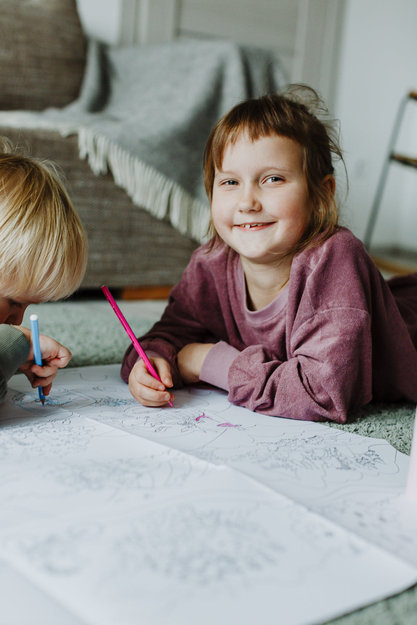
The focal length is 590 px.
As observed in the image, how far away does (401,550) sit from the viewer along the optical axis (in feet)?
1.42

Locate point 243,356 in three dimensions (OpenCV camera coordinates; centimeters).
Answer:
(5, 6, 76)

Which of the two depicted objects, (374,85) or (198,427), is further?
(374,85)

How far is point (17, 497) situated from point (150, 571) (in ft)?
0.46

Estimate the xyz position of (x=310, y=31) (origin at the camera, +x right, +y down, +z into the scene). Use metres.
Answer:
(0.49, -1.35, 2.84)

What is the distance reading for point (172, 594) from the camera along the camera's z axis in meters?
0.36

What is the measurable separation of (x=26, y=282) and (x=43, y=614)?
1.32 ft

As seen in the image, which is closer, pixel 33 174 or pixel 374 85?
pixel 33 174

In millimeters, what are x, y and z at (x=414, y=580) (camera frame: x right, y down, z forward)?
(139, 181, 397)

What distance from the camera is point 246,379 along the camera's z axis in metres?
0.74

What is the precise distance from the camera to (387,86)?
9.86 ft

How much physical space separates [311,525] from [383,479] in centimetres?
13

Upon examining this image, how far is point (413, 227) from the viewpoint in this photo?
318 cm

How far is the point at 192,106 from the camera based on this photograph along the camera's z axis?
1.62 meters

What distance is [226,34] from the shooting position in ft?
8.67

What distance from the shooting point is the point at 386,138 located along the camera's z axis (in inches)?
122

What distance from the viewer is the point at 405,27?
114 inches

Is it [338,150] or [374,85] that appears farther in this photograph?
[374,85]

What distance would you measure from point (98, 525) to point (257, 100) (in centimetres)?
61

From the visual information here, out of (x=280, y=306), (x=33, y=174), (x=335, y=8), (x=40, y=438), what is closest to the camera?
(x=40, y=438)

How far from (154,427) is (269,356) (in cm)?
21

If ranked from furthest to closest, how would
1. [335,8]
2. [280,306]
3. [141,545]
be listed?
[335,8], [280,306], [141,545]

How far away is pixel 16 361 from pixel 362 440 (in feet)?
1.27
